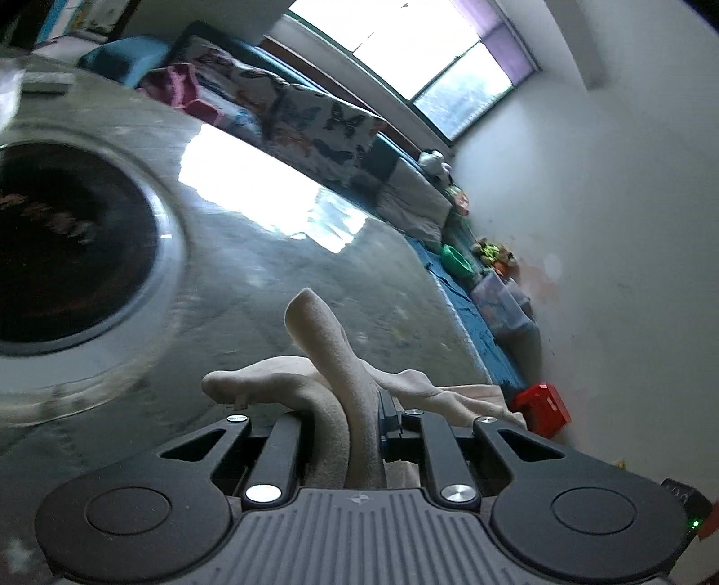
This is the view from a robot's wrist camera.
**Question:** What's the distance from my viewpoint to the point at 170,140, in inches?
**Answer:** 12.9 inches.

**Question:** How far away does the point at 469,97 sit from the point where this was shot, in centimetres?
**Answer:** 257.4 centimetres.

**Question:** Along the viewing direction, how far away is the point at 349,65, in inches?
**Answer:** 80.4 inches.

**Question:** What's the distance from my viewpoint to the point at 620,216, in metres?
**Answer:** 1.680 metres.

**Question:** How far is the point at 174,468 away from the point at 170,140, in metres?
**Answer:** 0.423 metres.

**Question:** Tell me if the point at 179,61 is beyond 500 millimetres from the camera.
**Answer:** Yes.

